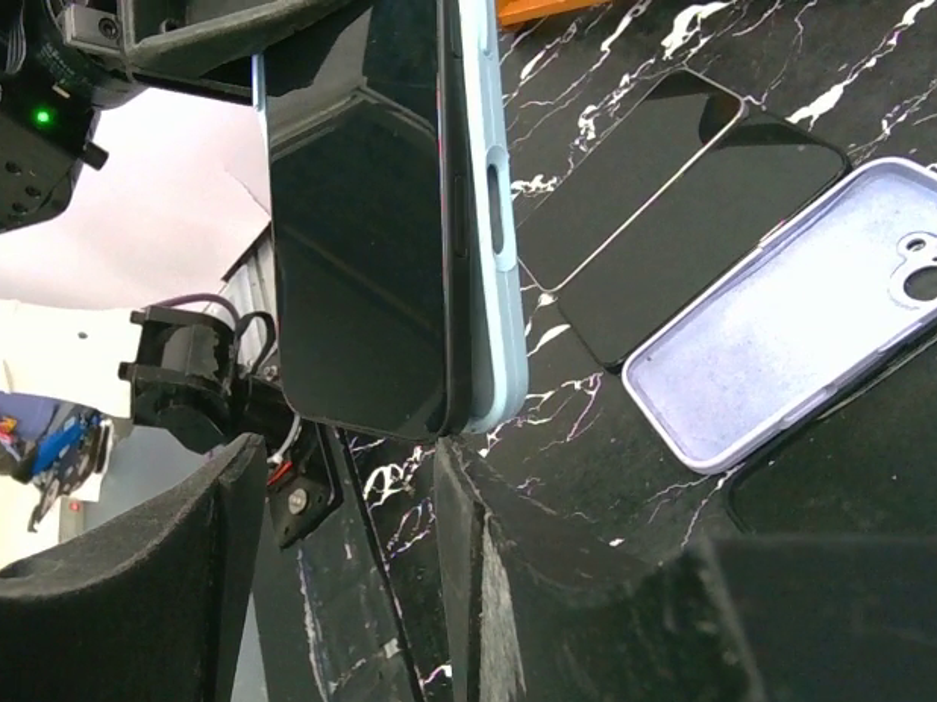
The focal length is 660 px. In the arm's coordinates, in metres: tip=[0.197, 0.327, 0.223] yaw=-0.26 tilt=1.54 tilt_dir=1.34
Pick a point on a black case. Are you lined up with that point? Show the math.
Black case: at (901, 466)
Going straight down, the gripper lands at: (713, 627)
Offset right in the picture ≈ 0.084 m
Offset up in the picture ≈ 0.040 m
Picture right, in the arm's axes = (cos(yaw), sin(yaw)) = (cos(-0.26), sin(-0.26)) = (0.966, -0.257)
Picture up, in the arm's axes = (-sin(yaw), cos(yaw)) = (0.257, 0.966)
Move = offset right × picture right + offset up × picture up = 0.084 × (0.966, -0.257) + 0.040 × (0.257, 0.966) = (0.091, 0.017) m
New position = tip + move = (0.197, 0.327) + (0.091, 0.017) = (0.288, 0.344) m
Length of the move = √(0.091² + 0.017²) = 0.093 m
Lined up (within 0.02 m)? 0.093 ≥ 0.02, so no
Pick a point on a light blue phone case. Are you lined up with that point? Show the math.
Light blue phone case: at (499, 341)
Going straight down, the gripper lands at: (713, 627)
Offset right in the picture ≈ 0.039 m (measured parallel to the ground, though from here the point appears left of the landing spot)
Offset up in the picture ≈ 0.012 m
Picture right, in the arm's axes = (cos(yaw), sin(yaw)) = (cos(-0.26), sin(-0.26)) = (0.966, -0.257)
Picture up, in the arm's axes = (-sin(yaw), cos(yaw)) = (0.257, 0.966)
Move = offset right × picture right + offset up × picture up = 0.039 × (0.966, -0.257) + 0.012 × (0.257, 0.966) = (0.041, 0.002) m
New position = tip + move = (0.197, 0.327) + (0.041, 0.002) = (0.238, 0.329) m
Length of the move = √(0.041² + 0.002²) = 0.041 m
Lined up (within 0.02 m)? 0.041 ≥ 0.02, so no
